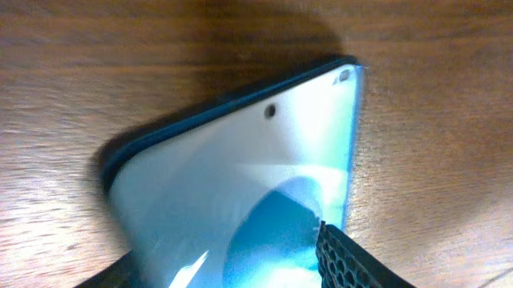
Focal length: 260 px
What lateral offset do the fingertips have to make up to be aligned with the phone? Answer: About 0.4 inches to the left.
In the tool frame, what's the up-or-down component of the offset to the phone from the tool axis? Answer: Nudge it 0.8 inches up.
